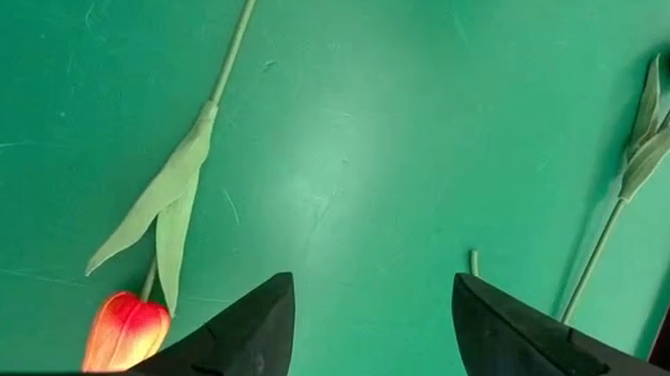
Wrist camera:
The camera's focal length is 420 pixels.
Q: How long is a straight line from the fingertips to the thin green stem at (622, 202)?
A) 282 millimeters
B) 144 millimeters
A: A
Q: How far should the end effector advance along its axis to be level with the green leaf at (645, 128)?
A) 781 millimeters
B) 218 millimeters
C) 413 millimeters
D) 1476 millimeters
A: B
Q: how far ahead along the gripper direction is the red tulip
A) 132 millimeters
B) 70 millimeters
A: B
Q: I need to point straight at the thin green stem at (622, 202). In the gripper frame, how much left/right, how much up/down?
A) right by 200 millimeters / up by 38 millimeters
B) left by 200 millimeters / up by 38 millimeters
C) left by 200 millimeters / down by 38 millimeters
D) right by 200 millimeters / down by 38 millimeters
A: D
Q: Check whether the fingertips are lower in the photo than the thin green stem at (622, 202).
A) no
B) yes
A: B
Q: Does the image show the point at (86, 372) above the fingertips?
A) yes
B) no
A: B
